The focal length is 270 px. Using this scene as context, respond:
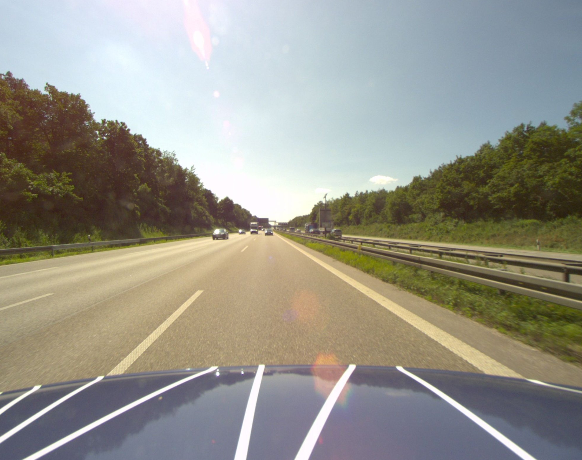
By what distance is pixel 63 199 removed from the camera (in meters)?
22.6

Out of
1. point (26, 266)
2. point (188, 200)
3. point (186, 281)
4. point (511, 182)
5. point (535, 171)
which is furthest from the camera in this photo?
point (188, 200)

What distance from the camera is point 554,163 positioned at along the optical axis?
37.5 metres

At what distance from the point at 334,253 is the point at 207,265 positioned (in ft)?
21.1

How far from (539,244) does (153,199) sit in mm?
50903

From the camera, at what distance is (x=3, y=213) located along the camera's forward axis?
18.7m

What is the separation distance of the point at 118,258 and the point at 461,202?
166 feet

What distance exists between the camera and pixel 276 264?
12.2 m

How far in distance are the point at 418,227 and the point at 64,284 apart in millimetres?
54721

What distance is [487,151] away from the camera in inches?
1860

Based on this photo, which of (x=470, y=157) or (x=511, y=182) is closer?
(x=511, y=182)

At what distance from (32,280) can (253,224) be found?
6832 centimetres

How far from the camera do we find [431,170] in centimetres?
6100

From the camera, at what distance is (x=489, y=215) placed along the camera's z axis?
1582 inches

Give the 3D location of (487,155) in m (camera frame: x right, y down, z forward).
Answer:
(31.35, -12.06, 47.76)

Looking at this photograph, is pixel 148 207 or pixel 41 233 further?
pixel 148 207

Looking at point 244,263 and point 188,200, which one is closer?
point 244,263

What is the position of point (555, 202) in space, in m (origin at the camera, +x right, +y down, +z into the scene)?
(28.20, -2.95, 32.60)

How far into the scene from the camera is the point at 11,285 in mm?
7708

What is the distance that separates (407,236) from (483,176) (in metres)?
14.9

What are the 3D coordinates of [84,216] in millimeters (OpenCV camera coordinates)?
(-22680, -1400, 26796)

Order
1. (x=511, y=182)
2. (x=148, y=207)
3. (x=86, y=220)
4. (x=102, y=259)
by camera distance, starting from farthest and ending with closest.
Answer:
(x=148, y=207)
(x=511, y=182)
(x=86, y=220)
(x=102, y=259)

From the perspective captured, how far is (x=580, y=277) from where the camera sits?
5887 mm
